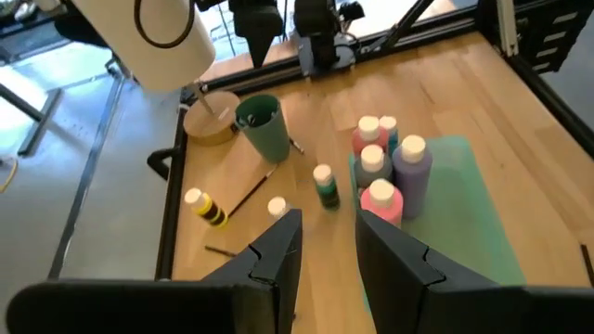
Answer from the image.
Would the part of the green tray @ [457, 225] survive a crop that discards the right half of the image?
no
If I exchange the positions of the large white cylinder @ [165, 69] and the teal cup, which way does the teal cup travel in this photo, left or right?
left
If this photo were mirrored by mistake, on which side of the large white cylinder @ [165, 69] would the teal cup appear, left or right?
left
